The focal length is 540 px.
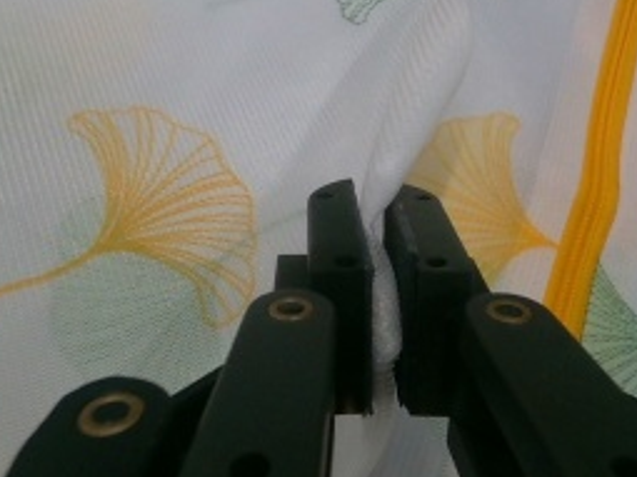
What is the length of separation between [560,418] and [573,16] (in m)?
0.133

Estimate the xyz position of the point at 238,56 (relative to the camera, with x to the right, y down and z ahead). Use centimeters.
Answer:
(-1.9, -4.5, 13.3)

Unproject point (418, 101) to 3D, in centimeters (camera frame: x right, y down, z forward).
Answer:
(2.1, -2.8, 11.2)

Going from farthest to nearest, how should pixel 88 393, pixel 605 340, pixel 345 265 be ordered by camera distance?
pixel 605 340
pixel 345 265
pixel 88 393

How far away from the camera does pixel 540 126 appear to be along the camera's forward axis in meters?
0.132

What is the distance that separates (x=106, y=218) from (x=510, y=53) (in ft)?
0.355

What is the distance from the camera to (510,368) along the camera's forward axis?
0.062 m

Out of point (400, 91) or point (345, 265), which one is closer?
point (345, 265)

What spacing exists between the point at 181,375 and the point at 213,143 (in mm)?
51

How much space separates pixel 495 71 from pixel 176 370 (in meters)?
0.106

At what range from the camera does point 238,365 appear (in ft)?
0.214

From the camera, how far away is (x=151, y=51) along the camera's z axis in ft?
0.436

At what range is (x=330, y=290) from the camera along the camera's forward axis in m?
0.082

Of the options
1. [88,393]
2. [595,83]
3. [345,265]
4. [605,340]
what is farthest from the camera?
[595,83]

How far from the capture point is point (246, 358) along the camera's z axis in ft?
0.218

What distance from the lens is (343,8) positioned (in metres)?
0.142

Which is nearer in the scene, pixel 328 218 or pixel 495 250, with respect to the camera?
pixel 328 218

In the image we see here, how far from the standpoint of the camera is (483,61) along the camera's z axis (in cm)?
13.9

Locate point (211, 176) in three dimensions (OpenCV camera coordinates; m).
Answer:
(-0.023, -0.014, 0.119)

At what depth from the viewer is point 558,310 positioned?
11.3 centimetres

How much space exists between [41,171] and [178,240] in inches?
1.39
